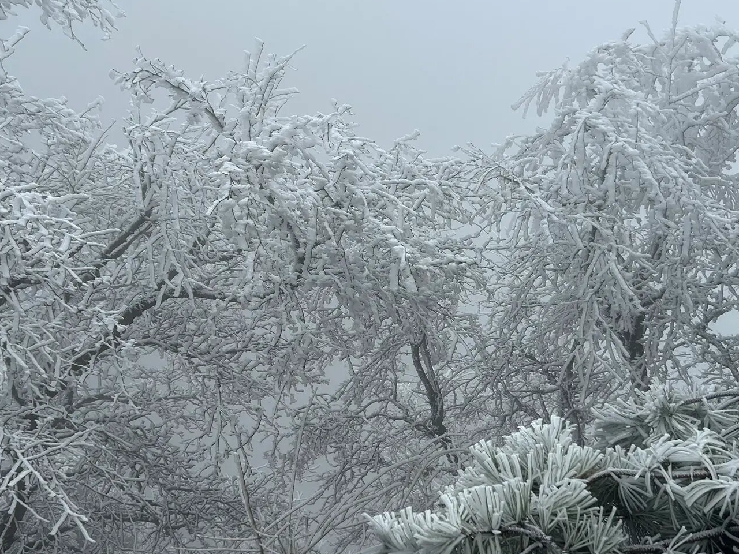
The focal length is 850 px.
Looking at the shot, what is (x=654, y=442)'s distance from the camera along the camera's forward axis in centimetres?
214

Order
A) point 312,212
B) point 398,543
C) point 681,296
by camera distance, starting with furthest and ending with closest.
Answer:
point 681,296
point 312,212
point 398,543

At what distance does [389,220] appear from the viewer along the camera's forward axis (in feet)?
17.4

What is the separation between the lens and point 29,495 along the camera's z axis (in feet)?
16.6

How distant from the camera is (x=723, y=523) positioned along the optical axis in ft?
6.26

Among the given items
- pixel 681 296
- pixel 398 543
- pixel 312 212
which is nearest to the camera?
pixel 398 543

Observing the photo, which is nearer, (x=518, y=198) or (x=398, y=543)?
(x=398, y=543)

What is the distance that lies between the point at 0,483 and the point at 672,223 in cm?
438

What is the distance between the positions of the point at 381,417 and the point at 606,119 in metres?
2.93

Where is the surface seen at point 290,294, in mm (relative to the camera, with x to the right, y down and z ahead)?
(-496, 105, 5275)

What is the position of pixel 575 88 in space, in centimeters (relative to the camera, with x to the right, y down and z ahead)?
(165, -152, 679)

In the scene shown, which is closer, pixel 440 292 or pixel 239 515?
pixel 440 292

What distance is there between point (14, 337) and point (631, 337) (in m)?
4.31

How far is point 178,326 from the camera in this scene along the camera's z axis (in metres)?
6.71

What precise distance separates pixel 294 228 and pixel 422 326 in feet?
3.87

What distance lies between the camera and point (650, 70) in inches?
292

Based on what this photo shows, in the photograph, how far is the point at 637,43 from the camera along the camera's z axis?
804 centimetres

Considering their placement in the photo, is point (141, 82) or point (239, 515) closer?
point (141, 82)

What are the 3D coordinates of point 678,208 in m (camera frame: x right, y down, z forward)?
(2.01, -0.45, 5.57)

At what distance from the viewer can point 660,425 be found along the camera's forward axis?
240 cm

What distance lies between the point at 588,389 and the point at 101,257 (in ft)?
12.2

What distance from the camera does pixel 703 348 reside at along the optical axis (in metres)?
6.73

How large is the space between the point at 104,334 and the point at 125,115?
1.63 meters
